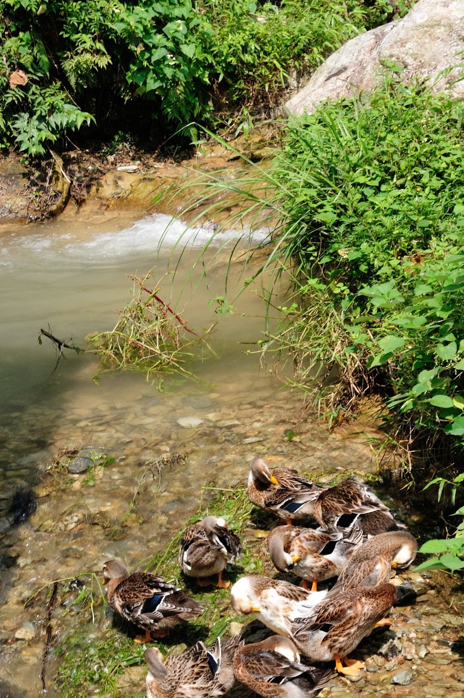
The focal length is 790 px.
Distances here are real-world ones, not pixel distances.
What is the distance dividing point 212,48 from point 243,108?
35.6 inches

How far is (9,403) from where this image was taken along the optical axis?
693cm

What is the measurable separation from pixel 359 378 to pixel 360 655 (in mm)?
2292

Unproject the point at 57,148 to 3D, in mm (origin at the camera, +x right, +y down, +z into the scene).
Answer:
(-2607, -2998, 12149)

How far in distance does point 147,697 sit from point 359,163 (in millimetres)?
4323

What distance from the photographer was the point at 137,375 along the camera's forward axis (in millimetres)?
7172

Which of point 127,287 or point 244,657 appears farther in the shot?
point 127,287

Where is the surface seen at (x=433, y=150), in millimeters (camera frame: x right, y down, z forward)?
(1610, -1584, 6376)

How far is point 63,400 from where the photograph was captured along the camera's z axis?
22.6 ft

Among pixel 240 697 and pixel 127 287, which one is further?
pixel 127 287

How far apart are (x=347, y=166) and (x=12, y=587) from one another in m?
4.01

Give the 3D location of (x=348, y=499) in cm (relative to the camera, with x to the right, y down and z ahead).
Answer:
(68, 89, 457)

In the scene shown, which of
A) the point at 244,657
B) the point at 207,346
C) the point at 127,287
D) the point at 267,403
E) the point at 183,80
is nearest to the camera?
the point at 244,657

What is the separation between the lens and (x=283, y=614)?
4.01m

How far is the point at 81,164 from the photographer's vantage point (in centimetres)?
1200

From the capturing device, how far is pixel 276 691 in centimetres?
362

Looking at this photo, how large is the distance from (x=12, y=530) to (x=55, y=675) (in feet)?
4.09

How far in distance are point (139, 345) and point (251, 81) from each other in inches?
228

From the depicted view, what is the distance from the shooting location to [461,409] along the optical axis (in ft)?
14.3

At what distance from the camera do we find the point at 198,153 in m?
11.9

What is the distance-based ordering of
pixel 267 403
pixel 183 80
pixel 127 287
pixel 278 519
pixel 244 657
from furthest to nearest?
pixel 183 80 > pixel 127 287 > pixel 267 403 > pixel 278 519 > pixel 244 657

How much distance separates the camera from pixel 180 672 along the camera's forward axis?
12.4ft

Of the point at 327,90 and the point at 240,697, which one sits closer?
the point at 240,697
